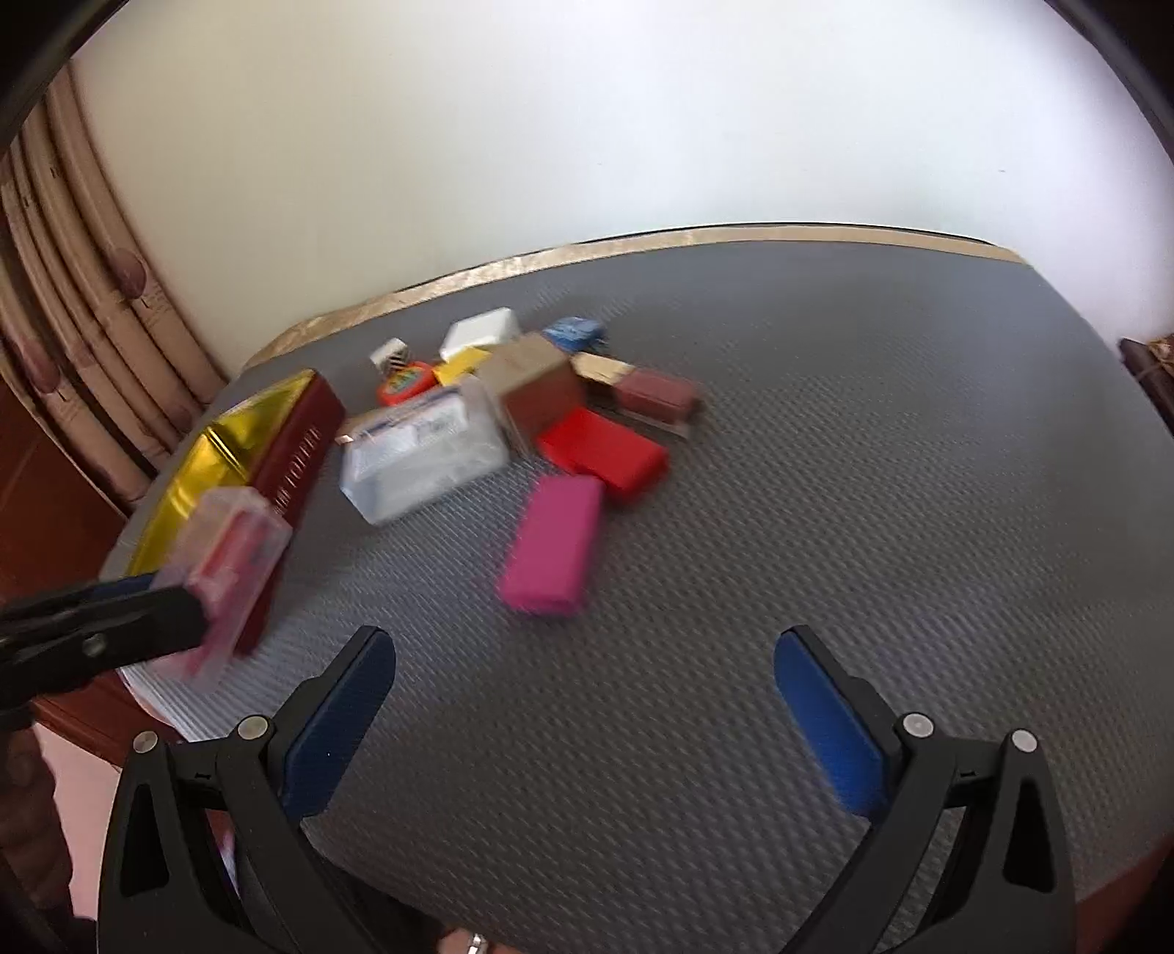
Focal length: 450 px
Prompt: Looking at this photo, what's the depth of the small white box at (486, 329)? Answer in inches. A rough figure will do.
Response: 12 inches

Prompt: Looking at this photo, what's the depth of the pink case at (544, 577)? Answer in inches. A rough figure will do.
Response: 7 inches

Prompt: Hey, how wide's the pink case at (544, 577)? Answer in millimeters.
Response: 34 millimeters

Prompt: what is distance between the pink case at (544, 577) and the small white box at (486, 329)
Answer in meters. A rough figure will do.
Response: 0.20 meters

